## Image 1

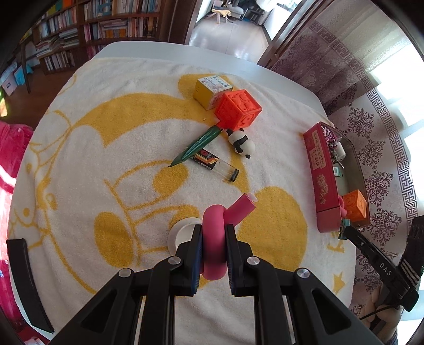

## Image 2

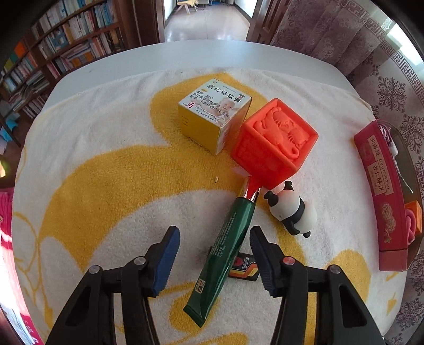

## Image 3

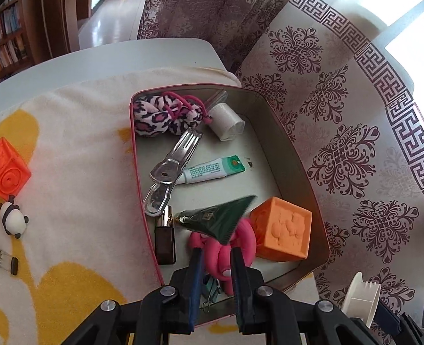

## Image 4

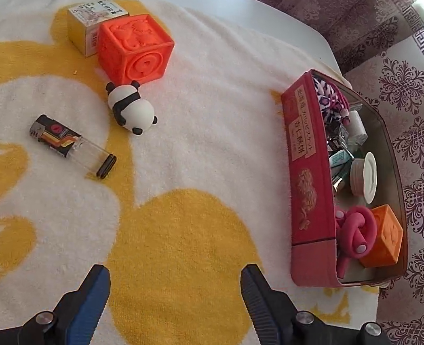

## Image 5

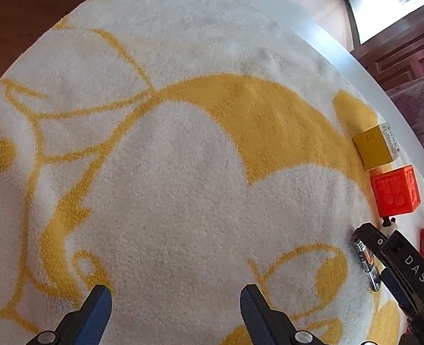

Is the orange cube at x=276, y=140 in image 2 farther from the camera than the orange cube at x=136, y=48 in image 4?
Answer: Nope
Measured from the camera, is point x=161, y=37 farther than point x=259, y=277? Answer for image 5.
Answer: Yep
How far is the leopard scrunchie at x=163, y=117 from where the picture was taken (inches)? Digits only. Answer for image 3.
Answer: 8.3
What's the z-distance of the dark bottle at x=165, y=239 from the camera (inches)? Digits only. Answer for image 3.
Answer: 7.0
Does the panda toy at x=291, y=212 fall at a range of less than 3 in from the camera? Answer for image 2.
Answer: Nope
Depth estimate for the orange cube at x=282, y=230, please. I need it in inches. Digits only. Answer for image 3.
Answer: 7.0
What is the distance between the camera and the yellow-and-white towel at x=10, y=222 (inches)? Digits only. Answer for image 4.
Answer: 5.7
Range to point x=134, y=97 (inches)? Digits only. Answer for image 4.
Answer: 7.8
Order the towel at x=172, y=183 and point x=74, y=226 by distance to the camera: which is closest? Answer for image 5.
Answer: point x=74, y=226
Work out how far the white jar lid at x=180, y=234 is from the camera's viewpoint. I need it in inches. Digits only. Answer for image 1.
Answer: 7.1
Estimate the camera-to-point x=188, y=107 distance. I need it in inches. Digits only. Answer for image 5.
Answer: 7.0
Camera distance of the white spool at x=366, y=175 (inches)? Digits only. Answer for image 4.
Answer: 11.1
